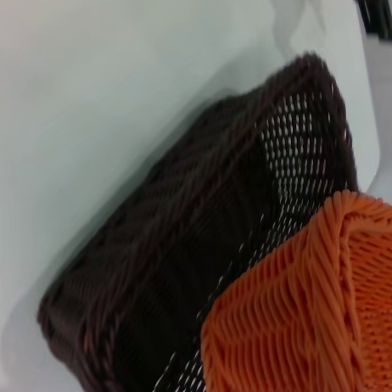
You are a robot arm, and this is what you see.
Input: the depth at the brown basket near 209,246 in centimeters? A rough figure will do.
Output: I'd estimate 46 cm.
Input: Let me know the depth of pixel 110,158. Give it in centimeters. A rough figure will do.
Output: I'd estimate 36 cm.
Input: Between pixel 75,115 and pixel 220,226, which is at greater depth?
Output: Farther: pixel 220,226
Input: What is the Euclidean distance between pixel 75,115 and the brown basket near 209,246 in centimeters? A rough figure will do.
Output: 18 cm or so.
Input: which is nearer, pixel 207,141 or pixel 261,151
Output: Pixel 207,141 is nearer the lens.
